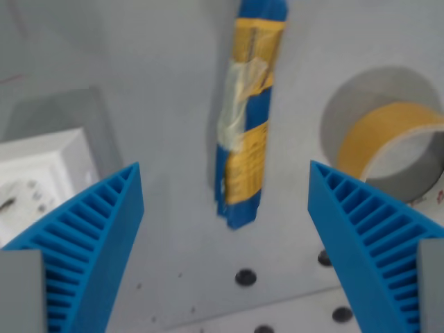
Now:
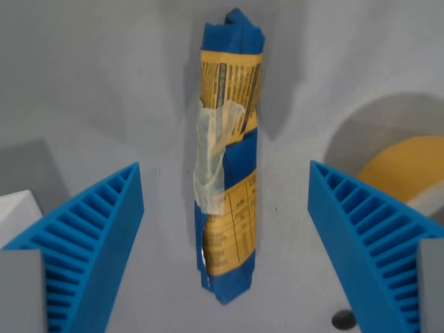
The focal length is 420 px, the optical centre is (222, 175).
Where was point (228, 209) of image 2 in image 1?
[245, 149]
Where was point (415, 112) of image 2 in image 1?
[398, 83]
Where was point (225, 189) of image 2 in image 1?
[245, 131]
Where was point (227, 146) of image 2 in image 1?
[249, 96]
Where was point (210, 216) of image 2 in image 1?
[230, 154]
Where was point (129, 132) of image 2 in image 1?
[166, 83]
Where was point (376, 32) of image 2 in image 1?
[372, 15]
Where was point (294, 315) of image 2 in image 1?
[286, 250]
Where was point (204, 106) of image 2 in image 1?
[235, 61]
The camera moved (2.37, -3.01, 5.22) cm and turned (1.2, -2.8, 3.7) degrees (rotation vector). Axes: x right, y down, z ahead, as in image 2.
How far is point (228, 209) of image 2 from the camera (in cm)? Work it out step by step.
Same point in image 1: (245, 149)
Lens distortion: small
Corrected for the turn = (245, 149) rotated by (-1.2, 2.8, -3.7) degrees = (264, 156)
Parallax in y = 156 - 209 = -53 px
Pixels from centre = 156 - 175 = -19 px
Depth = (focal length * move down - pixels from centre * move ahead) / parallax = (420 * (-3.01) - (-19) * 5.22) / (-53) = (-1264.2 - (-99.18)) / (-53) = -1165.02 / (-53) = 22.0 cm
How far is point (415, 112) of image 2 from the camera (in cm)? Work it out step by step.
Same point in image 1: (398, 83)
Lens distortion: small
Corrected for the turn = (398, 83) rotated by (-1.2, 2.8, -3.7) degrees = (416, 78)
Parallax in y = 78 - 112 = -34 px
Pixels from centre = 78 - 175 = -97 px
Depth = (focal length * move down - pixels from centre * move ahead) / parallax = (420 * (-3.01) - (-97) * 5.22) / (-34) = (-1264.2 - (-506.34)) / (-34) = -757.86 / (-34) = 22.3 cm
